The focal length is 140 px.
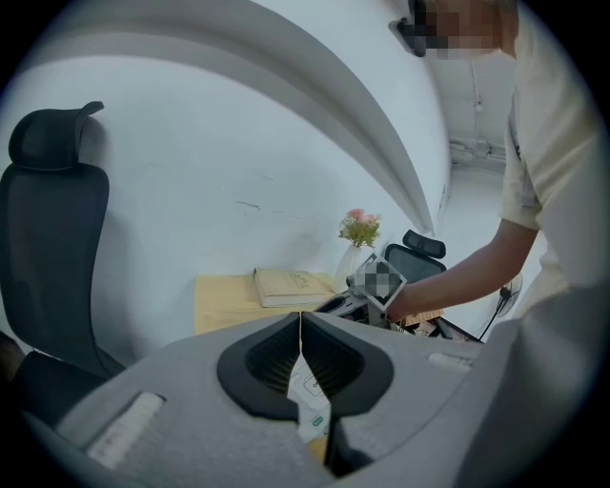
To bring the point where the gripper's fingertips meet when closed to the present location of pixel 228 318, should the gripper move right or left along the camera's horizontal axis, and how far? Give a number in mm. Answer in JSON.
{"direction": "left", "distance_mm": 190}

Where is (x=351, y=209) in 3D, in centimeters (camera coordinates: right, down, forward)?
(24.4, -17.1, 72.2)

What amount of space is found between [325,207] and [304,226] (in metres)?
0.131

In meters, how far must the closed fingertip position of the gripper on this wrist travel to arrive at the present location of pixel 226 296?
0.354

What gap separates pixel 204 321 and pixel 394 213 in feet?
4.429

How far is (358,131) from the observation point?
1.883ft

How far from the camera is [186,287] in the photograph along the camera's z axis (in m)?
0.378

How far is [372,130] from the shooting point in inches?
21.40

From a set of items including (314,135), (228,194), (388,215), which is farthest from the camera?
(388,215)

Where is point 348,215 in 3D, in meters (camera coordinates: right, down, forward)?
(0.157, -0.093, 0.498)

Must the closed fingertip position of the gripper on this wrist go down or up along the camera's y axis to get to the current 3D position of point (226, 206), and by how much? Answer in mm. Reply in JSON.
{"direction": "up", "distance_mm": 158}

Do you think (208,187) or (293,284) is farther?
(293,284)

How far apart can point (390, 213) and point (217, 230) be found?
1.150 m

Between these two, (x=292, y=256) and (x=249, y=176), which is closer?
(x=249, y=176)

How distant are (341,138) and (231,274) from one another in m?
0.705

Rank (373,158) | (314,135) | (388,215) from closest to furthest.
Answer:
(314,135) → (373,158) → (388,215)

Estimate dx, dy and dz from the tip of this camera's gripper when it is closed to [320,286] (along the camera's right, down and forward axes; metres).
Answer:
(0.051, 0.111, 0.403)

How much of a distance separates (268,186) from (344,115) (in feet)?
1.572

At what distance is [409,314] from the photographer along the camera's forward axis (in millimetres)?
214

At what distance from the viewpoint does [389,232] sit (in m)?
1.133

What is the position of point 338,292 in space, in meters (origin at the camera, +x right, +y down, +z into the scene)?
(0.144, 0.212, 0.577)

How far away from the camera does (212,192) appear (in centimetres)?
35.0

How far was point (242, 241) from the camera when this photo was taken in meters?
0.451

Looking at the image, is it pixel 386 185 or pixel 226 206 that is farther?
pixel 386 185

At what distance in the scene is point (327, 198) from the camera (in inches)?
23.75

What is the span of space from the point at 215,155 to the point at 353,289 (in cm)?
47.0

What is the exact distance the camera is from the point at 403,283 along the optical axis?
20.1 cm
